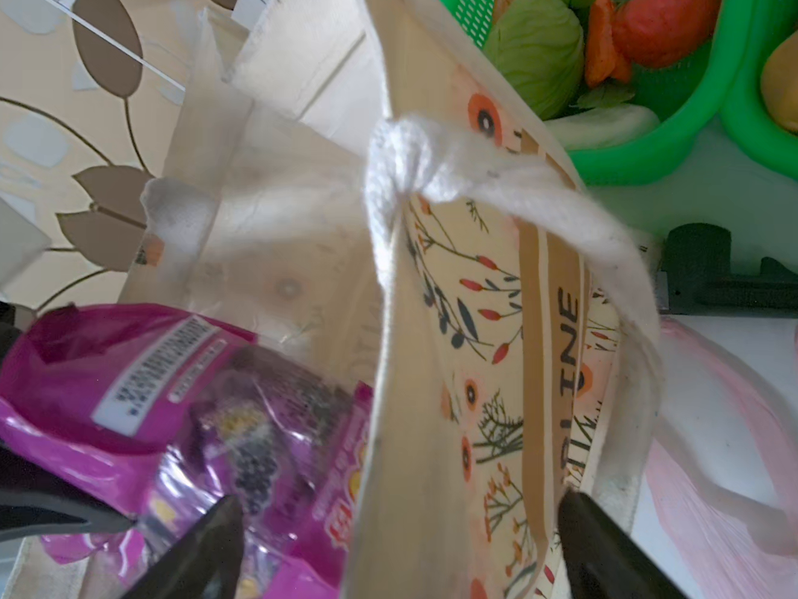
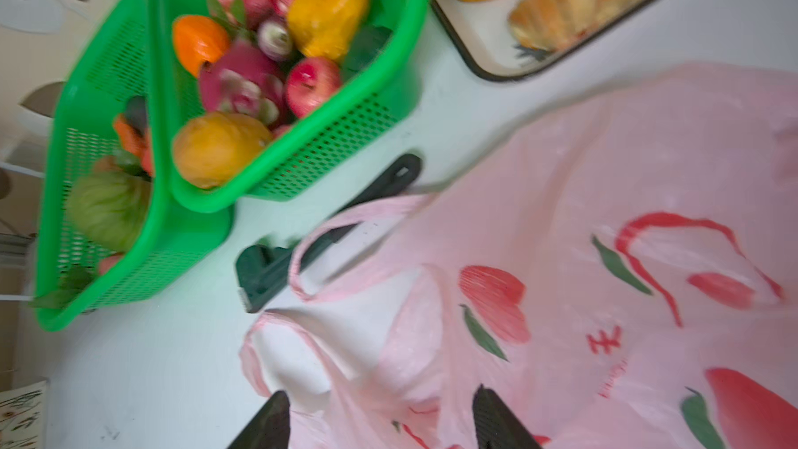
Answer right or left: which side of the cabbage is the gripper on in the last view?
right

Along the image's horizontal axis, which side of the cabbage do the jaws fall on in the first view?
left

